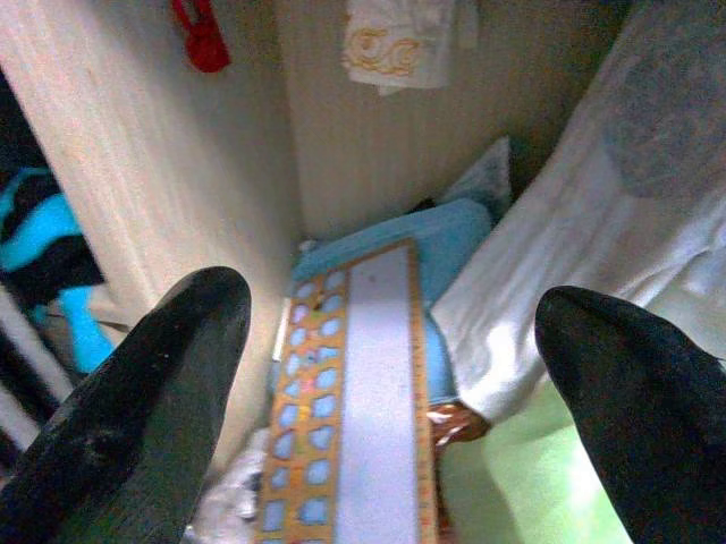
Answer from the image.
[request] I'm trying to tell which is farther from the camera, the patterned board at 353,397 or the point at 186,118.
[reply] The patterned board at 353,397
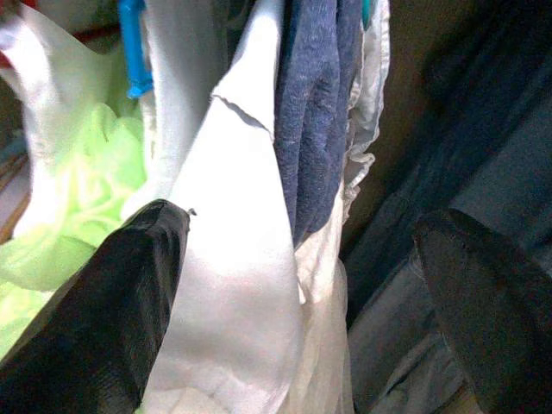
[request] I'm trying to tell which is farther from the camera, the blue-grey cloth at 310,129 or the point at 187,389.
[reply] The point at 187,389
